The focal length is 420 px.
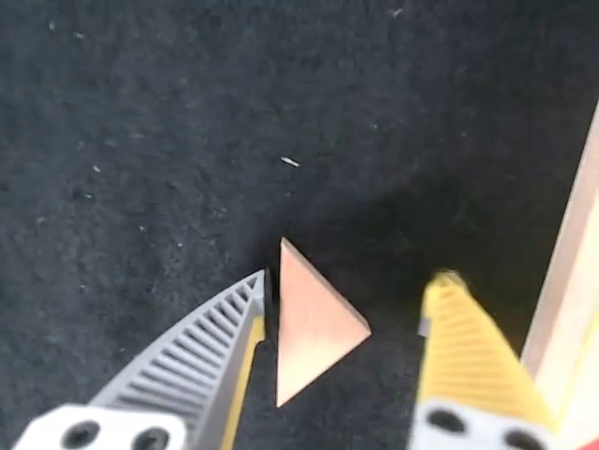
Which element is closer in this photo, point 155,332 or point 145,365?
point 145,365

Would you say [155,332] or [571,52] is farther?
[155,332]

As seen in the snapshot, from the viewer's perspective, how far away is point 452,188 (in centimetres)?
10.7

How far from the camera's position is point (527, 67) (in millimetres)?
98

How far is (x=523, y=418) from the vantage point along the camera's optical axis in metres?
0.073

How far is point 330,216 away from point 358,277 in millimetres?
19

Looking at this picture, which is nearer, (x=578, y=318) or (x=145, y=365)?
(x=145, y=365)

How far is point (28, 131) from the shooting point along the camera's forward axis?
106 mm

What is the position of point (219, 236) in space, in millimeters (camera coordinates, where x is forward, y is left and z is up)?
(112, 18, -4)

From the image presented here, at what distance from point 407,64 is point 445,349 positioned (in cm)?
6.4

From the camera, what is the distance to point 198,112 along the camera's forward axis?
4.06 inches

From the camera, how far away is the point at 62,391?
12.6 cm

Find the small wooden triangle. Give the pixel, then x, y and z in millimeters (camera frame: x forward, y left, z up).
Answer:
[314,323], at (116, -7, -28)

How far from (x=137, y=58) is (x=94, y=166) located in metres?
0.029

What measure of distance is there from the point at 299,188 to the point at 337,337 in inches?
1.68

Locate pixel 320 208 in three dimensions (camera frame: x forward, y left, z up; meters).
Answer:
(0.109, -0.008, 0.003)

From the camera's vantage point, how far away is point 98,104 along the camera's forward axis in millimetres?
103

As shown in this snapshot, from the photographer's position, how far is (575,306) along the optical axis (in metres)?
0.111
